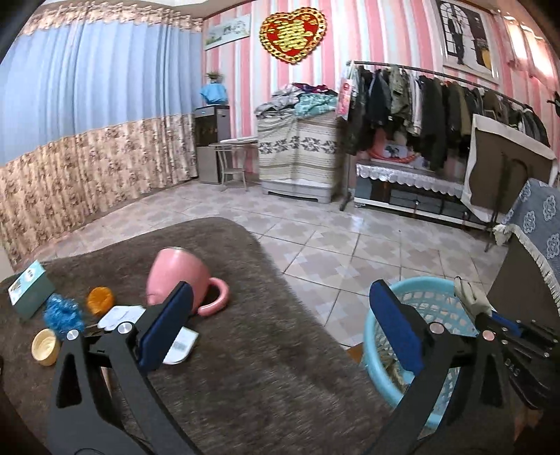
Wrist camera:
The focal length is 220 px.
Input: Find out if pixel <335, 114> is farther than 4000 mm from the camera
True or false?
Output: false
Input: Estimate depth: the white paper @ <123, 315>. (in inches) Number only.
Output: 7.7
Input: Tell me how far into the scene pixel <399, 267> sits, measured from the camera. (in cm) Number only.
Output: 109.5
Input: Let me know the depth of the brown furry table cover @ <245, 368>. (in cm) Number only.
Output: 17.7
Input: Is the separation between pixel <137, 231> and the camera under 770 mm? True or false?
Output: false
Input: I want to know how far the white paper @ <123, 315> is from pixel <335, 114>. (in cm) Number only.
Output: 185.1
